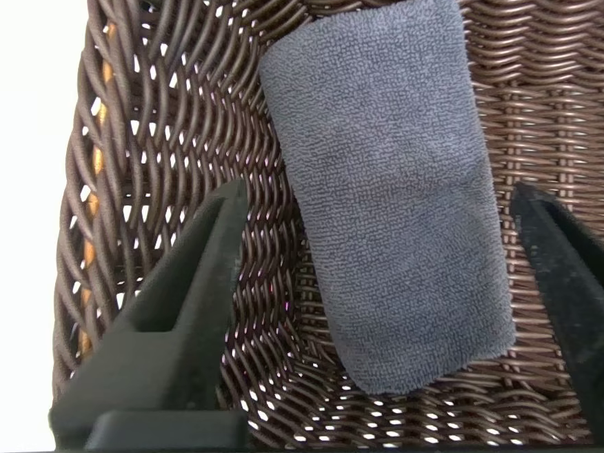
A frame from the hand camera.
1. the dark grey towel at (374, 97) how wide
Close to 6.4cm.
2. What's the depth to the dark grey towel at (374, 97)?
It's 13.0cm away.
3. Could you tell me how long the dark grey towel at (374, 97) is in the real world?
around 11.7cm
